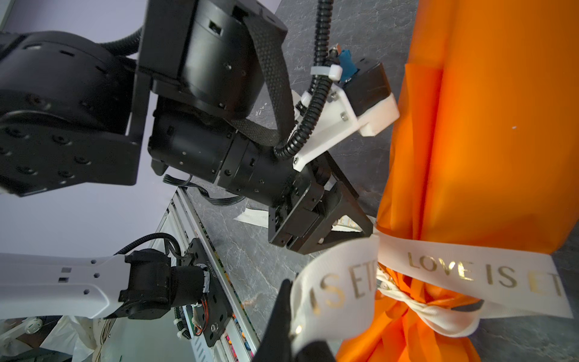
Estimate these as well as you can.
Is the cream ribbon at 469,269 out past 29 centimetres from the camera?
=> No
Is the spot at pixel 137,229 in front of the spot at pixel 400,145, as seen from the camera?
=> No
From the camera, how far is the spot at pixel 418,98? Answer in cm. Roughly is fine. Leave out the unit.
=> 16
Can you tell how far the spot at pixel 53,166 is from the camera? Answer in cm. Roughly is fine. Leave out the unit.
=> 11
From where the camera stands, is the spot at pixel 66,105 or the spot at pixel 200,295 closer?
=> spot at pixel 66,105
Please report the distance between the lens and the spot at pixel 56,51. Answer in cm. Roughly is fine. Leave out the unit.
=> 10
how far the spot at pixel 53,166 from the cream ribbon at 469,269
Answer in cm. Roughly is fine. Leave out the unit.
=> 24
